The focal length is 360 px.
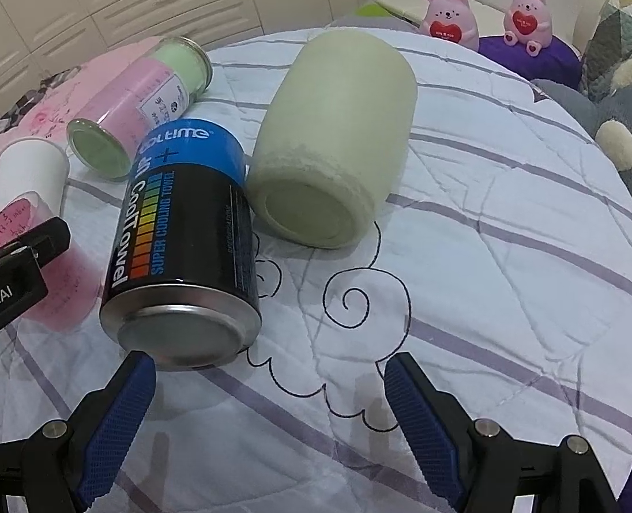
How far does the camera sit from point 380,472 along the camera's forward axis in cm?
11.4

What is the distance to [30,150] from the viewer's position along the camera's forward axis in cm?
20.5

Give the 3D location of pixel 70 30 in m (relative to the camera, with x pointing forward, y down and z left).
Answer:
(1.194, -1.164, 1.175)

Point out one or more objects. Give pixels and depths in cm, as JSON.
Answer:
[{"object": "pale green mug", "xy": [331, 135], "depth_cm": 14.0}]

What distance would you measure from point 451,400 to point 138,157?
17.2 centimetres

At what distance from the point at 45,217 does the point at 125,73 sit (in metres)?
0.154

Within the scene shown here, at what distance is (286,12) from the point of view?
1563 millimetres

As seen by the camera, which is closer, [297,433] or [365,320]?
[297,433]

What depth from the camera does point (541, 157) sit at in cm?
19.1

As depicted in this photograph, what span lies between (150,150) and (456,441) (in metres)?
0.169

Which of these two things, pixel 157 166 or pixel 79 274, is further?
pixel 79 274

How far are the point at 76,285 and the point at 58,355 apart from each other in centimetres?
4.5

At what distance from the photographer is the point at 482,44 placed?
56.4 cm

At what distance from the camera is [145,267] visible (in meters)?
0.109

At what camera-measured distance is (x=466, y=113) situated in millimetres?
225

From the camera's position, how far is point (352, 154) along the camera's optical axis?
139 mm

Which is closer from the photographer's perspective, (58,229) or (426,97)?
(58,229)

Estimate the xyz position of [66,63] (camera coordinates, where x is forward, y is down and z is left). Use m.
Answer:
(1.306, -1.037, 1.255)
